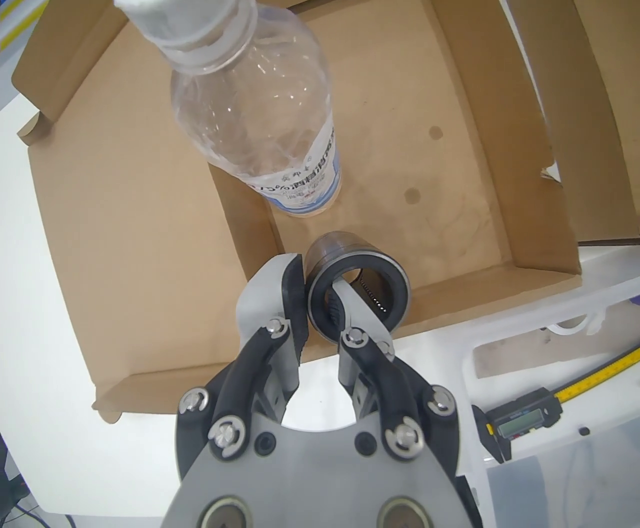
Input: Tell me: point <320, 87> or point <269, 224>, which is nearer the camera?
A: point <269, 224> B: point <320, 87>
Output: B
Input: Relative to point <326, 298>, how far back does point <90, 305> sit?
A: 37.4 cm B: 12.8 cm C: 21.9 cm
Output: B
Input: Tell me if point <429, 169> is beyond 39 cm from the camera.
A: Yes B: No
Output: B
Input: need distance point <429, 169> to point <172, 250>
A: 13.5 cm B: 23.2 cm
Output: B
